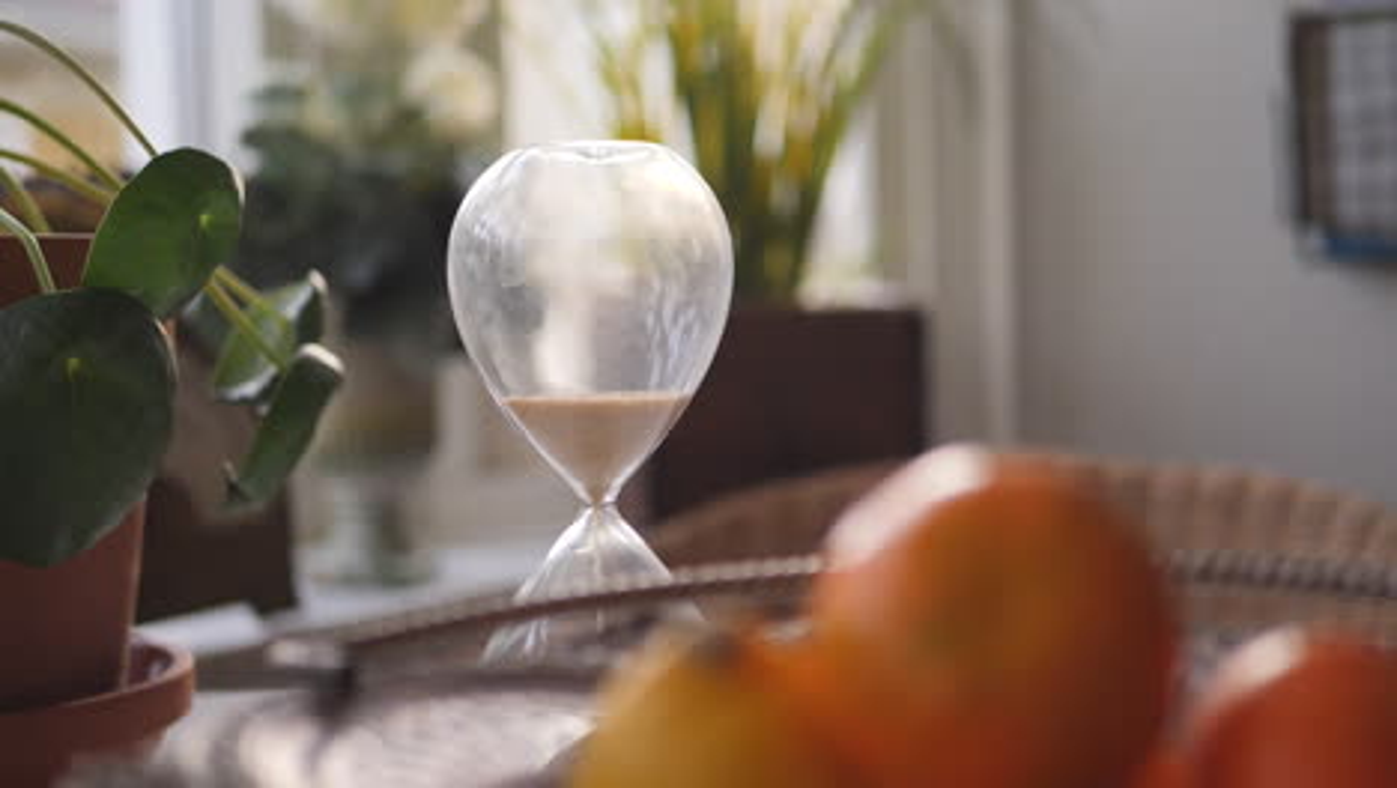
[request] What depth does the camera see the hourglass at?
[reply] around 77.7 cm
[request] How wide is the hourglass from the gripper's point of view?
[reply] around 7.0 cm
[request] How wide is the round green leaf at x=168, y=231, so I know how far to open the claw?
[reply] around 3.8 cm
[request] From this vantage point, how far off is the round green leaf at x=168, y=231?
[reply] around 67.1 cm
